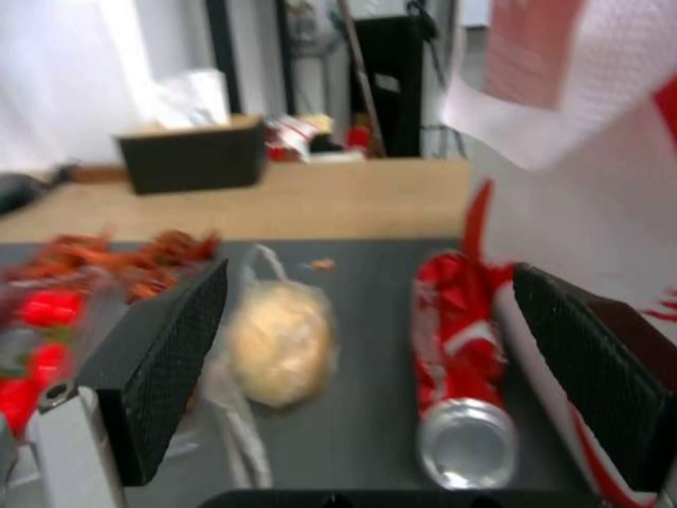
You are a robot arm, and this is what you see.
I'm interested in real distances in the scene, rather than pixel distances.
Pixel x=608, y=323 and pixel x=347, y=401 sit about 7.3 in from each other.
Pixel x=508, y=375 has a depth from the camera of 9.8 in.
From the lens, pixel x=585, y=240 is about 6.5 in away.
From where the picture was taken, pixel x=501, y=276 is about 9.5 in away.
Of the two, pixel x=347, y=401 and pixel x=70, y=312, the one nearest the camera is pixel x=347, y=401.
